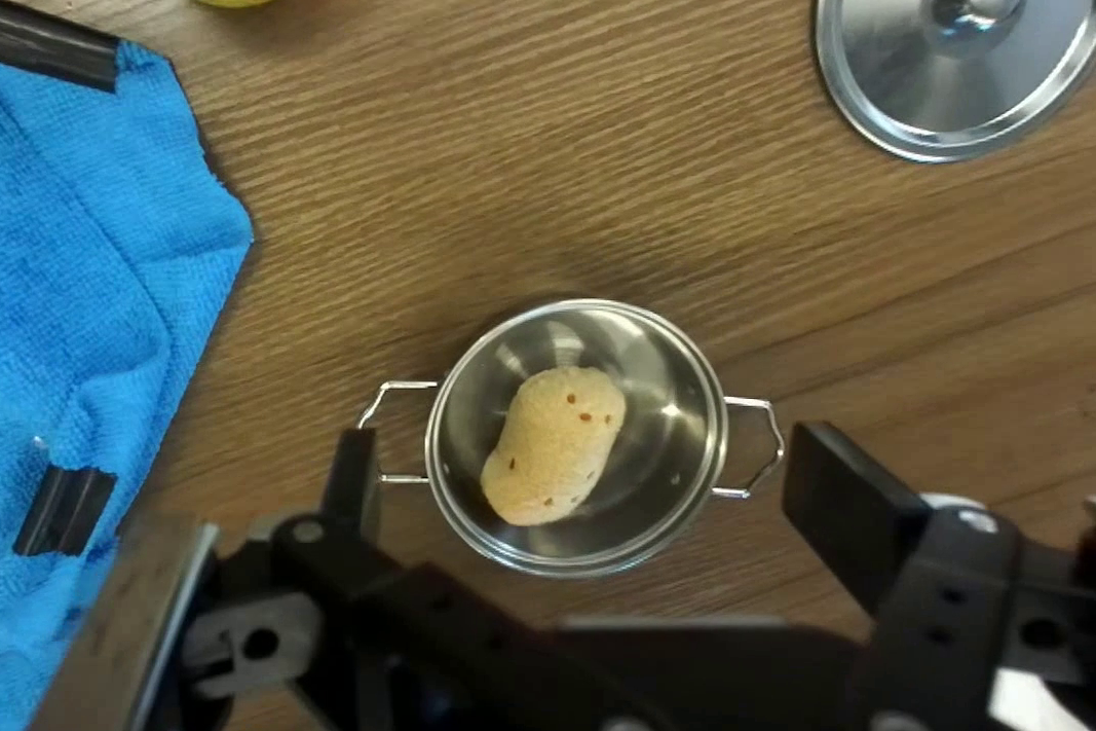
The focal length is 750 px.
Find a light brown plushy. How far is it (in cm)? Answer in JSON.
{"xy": [554, 448], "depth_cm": 25.8}
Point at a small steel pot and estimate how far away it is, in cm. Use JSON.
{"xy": [675, 483], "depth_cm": 27.2}
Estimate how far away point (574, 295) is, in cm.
27.2
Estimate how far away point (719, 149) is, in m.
0.26
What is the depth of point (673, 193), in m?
0.26
